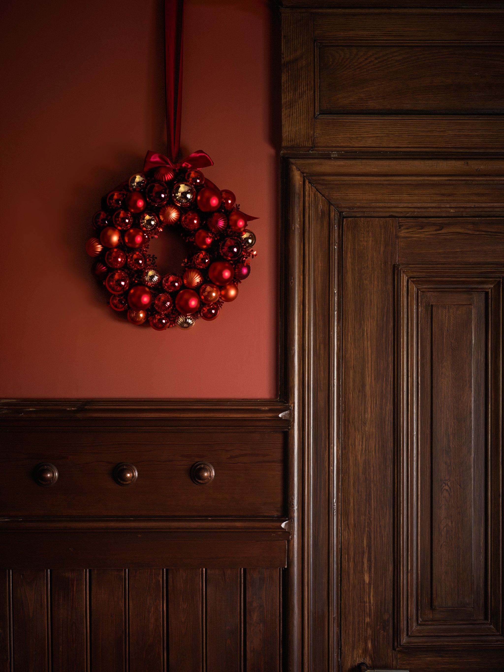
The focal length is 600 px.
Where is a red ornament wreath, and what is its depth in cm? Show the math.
Location: (193, 226)
Edges: (166, 328), (173, 164)
Size in pixels = sqrt((173 - 166)**2 + (328 - 164)**2) = 164 px
Real size ~ 35.0 cm
Depth = focal length * real size / size in pixels = 600 * 35.0 / 164 = 128.0 cm
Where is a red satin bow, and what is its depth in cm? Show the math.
Location: (186, 163)
Edges: (144, 161), (212, 160)
Size in pixels = sqrt((212 - 144)**2 + (161 - 160)**2) = 68 px
Real size ~ 14.5 cm
Depth = focal length * real size / size in pixels = 600 * 14.5 / 68 = 127.9 cm
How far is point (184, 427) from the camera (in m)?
1.32
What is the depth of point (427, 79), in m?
1.33
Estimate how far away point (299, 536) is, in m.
1.33
